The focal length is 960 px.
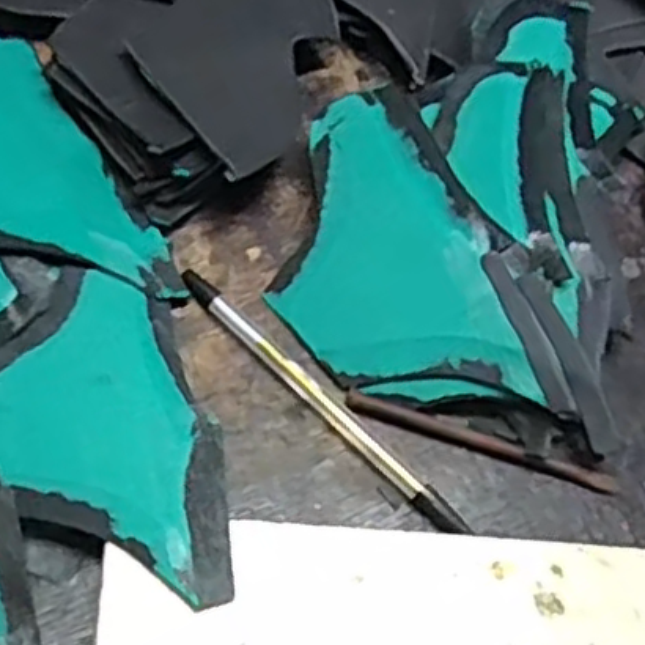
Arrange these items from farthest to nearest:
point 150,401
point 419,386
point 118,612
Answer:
1. point 419,386
2. point 150,401
3. point 118,612

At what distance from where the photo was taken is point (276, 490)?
0.324 m

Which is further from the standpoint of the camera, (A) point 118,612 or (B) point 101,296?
(B) point 101,296

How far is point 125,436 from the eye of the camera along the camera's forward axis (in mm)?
303

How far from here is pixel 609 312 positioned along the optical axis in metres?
0.361

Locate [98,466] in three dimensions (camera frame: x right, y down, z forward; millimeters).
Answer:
(-70, 45, 296)

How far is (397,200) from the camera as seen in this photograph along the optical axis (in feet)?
1.184

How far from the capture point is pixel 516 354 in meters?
0.336

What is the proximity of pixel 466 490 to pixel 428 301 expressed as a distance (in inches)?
2.68

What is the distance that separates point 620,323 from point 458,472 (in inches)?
3.34

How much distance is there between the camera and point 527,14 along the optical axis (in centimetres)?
41.2

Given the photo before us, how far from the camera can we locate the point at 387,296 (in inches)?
13.87

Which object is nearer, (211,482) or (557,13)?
(211,482)

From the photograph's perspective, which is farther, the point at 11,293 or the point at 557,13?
the point at 557,13

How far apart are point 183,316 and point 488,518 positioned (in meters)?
0.130

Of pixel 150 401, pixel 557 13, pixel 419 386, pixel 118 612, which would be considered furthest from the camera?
pixel 557 13

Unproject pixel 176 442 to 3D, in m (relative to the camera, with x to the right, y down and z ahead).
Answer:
(-0.046, 0.038, 0.303)

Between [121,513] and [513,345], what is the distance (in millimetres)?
145

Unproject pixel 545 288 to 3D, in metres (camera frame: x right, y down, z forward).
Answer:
(0.079, -0.012, 0.348)

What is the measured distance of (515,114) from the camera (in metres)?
0.372

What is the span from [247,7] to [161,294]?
0.133 meters

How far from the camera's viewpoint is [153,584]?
28.0 centimetres

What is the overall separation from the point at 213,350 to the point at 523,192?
0.421 ft
